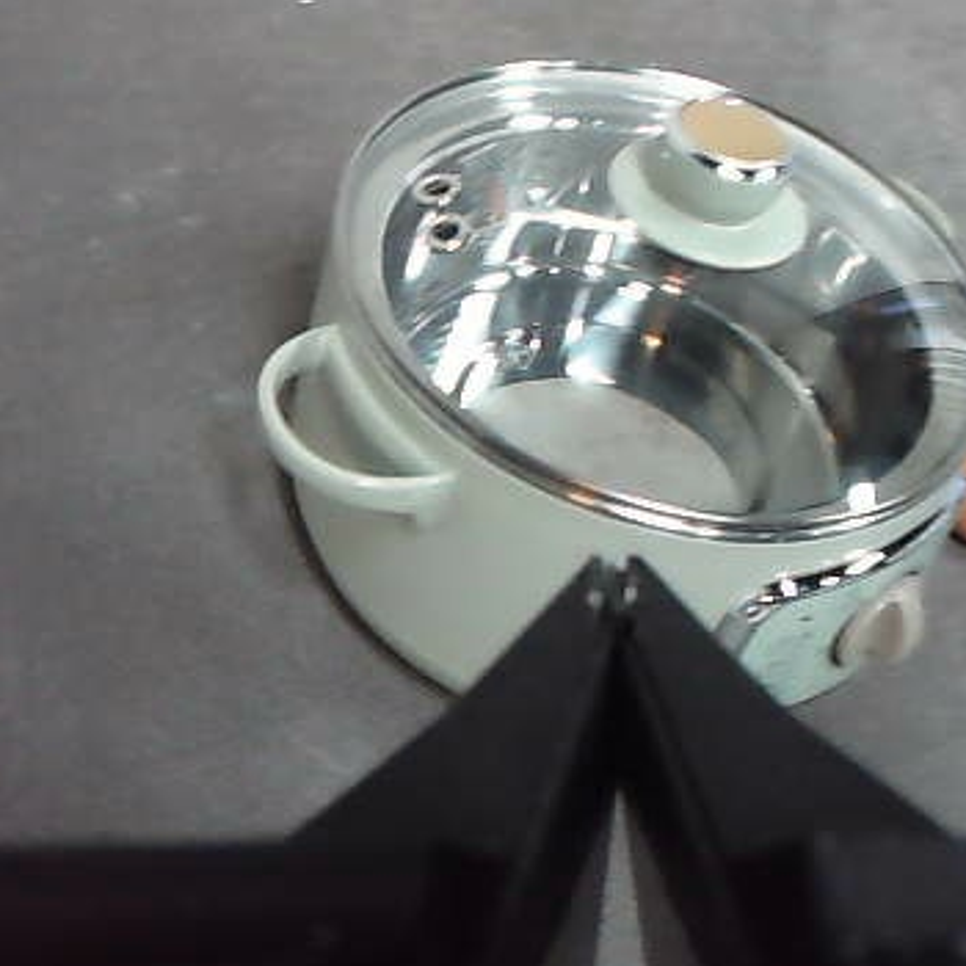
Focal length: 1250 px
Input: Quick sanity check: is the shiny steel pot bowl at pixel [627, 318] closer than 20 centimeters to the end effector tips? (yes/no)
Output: no
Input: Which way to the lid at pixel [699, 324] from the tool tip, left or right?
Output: For the lid at pixel [699, 324], it's right.
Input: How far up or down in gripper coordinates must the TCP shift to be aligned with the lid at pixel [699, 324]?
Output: The gripper should go 11.3 centimeters down.
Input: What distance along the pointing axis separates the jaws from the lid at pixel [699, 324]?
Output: Around 40.9 centimeters forward.
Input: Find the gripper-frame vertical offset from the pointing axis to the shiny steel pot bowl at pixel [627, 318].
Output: It's 11.1 centimeters down.
